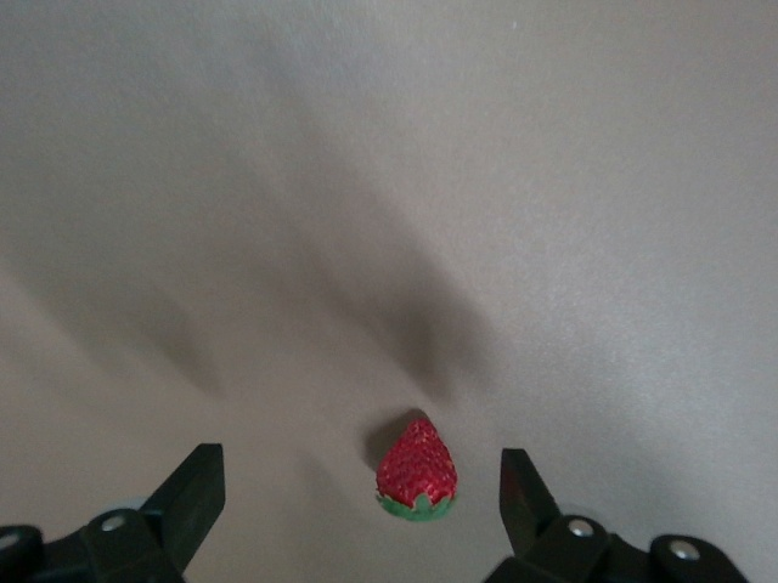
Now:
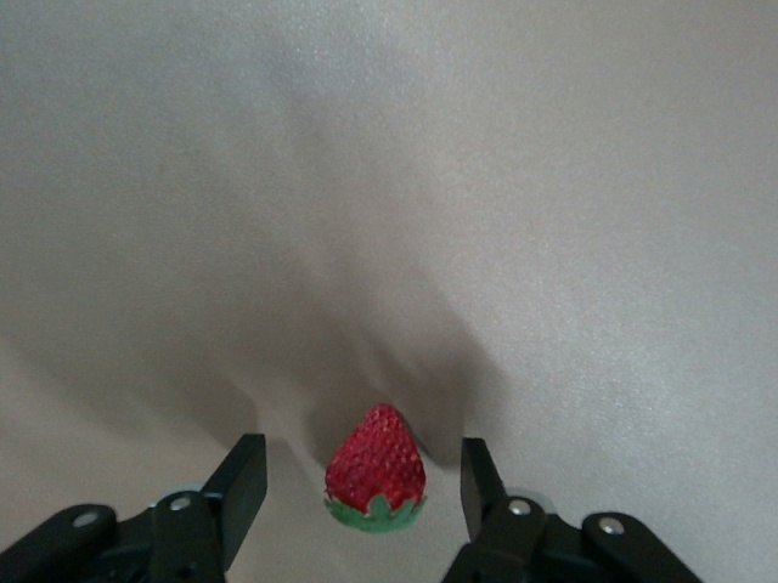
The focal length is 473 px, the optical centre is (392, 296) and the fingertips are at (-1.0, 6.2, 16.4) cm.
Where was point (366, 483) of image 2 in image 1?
[412, 485]
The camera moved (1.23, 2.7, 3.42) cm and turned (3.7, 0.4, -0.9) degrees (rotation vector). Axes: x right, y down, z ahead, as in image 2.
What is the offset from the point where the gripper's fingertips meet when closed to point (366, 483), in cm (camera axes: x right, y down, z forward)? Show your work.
Same point in image 1: (412, 485)
Lens distortion: small
Corrected for the turn = (412, 485) rotated by (-3.7, -0.4, 0.9) degrees = (406, 522)
Parallax in x = 406 - 366 = 40 px
Pixels from centre = 406 - 392 = 14 px
Depth = (focal length * move right - pixels from centre * move ahead) / parallax = (473 * 1.23 - 14 * 3.42) / 40 = (581.79 - 47.88) / 40 = 533.91 / 40 = 13.3 cm
Right of the camera = (x - centre x) * depth / focal length = (366 - 392) * 13.3 / 473 = -0.7 cm
Down from the camera = (y - centre y) * depth / focal length = (483 - 296) * 13.3 / 473 = 5.3 cm
Offset = (right, down, depth) - fingertips = (-0.7, 5.3, 13.3) - (-1.0, 6.2, 16.4) = (0.3, -0.9, -3.1) cm
Is that point where the fingertips would close? maybe
